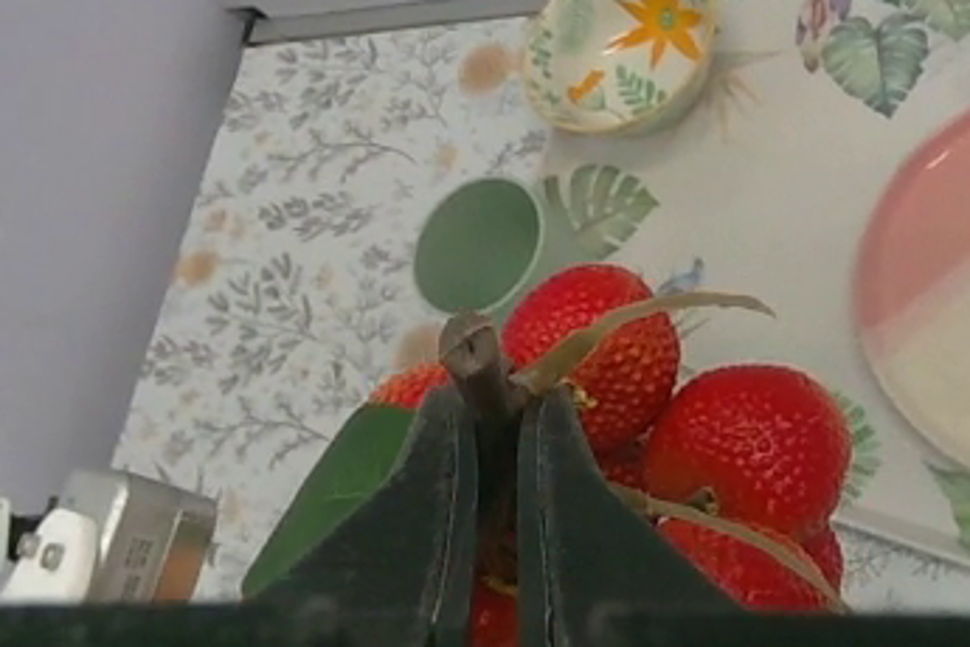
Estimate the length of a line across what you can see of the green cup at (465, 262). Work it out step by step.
Real span ≈ 7.7 cm
Opposite edges: (420, 294), (545, 208)
Apparent span = √((545 - 420)² + (294 - 208)²) = 152 px
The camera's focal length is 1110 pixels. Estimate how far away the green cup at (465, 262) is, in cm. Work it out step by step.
Depth = focal length × real span / apparent span = 1110 × 7.7 / 152 = 56.2 cm
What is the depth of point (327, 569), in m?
0.085
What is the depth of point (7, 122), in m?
0.750
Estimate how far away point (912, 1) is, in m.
0.604
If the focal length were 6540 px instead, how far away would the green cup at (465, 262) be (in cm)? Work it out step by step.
Depth = focal length × real span / apparent span = 6540 × 7.7 / 152 = 331.3 cm
